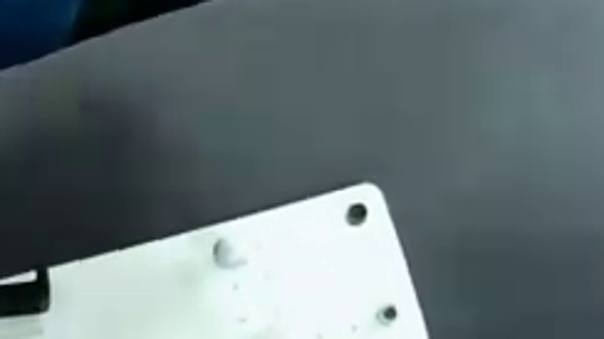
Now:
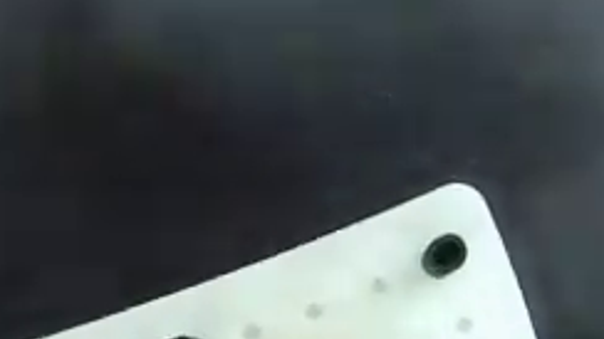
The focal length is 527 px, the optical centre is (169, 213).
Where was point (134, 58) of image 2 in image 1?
[204, 103]
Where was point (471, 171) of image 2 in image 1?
[376, 179]
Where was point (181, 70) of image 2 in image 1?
[231, 114]
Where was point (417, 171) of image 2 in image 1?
[342, 175]
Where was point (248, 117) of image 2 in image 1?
[264, 143]
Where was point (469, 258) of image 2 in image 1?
[370, 218]
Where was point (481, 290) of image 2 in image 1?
[374, 235]
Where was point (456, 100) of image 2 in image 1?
[373, 146]
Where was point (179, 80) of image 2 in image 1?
[229, 119]
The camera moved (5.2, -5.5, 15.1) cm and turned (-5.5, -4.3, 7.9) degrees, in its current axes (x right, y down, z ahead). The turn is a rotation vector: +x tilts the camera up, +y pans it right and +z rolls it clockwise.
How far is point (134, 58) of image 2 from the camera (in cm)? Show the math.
Match in image 1: (204, 103)
Lens distortion: small
With the camera's turn undone = (204, 103) rotated by (5.5, 4.3, -7.9) degrees = (226, 41)
Parallax in x = 226 - 134 = 92 px
Pixels from centre = 226 - 169 = 57 px
Depth = (focal length * move right - pixels from centre * move ahead) / parallax = (527 * 5.2 - 57 * 15.1) / 92 = (2740.4 - 860.7) / 92 = 1879.7 / 92 = 20.4 cm
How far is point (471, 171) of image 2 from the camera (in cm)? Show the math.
Match in image 1: (376, 179)
Lens distortion: too large to triangulate
Depth by eye ≈ 14.4 cm
